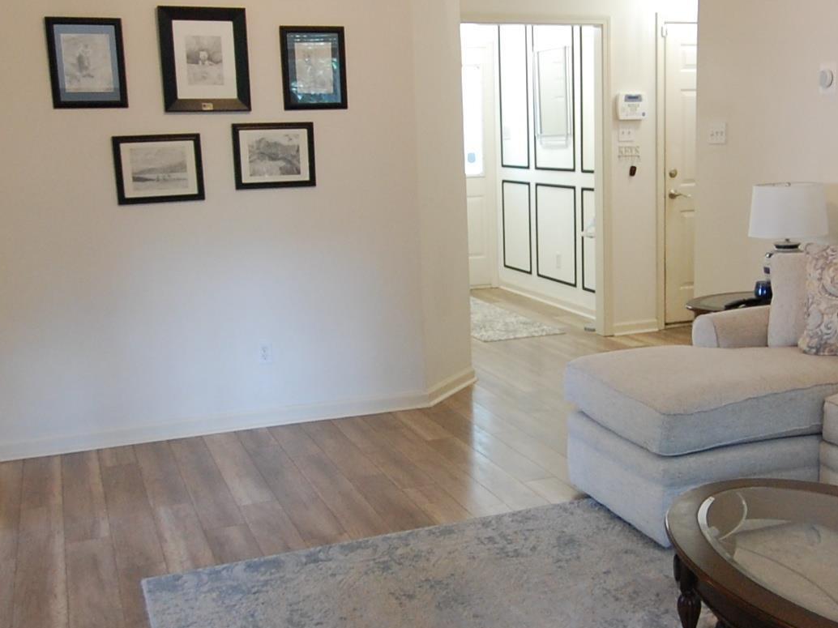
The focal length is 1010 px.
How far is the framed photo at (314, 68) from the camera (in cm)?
485.4
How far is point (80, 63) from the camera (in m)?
4.49
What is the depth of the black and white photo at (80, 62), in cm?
449.6
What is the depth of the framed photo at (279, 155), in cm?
472.8
